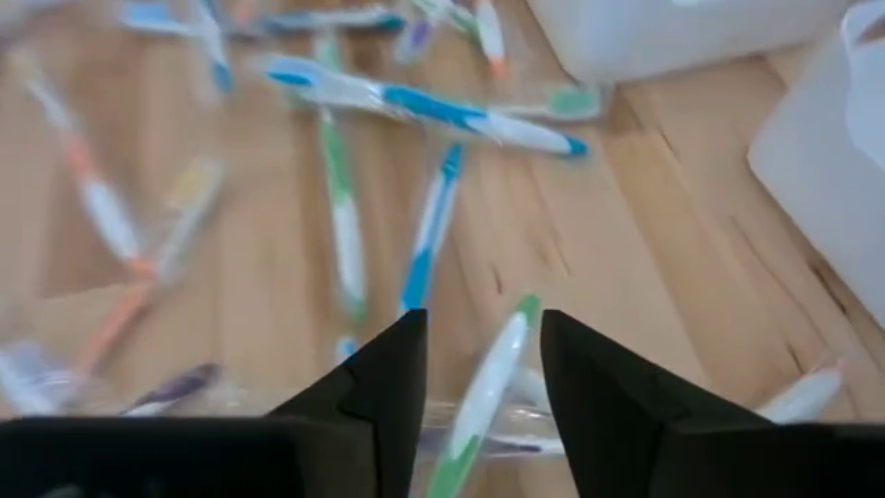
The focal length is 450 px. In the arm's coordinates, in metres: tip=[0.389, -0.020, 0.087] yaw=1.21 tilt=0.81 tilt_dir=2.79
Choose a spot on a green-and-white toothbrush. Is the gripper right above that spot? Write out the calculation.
Green-and-white toothbrush: pixel (494, 376)
Where the gripper would land: (469, 388)
Gap right in the image ≈ 0.011 m
Gap up in the image ≈ 0.004 m
Image right, in the arm's axes = (cos(yaw), sin(yaw)) = (cos(1.21), sin(1.21)) = (0.353, 0.936)
Image up, in the arm's axes = (-sin(yaw), cos(yaw)) = (-0.936, 0.353)
Move = gap right × image right + gap up × image up = 0.011 × (0.353, 0.936) + 0.004 × (-0.936, 0.353) = (0.000, 0.012) m
New position = tip + move = (0.389, -0.020) + (0.000, 0.012) = (0.389, -0.008) m
Distance to move = √(0.000² + 0.012²) = 0.012 m
Lined up (within 0.02 m)? 0.012 < 0.02, so yes
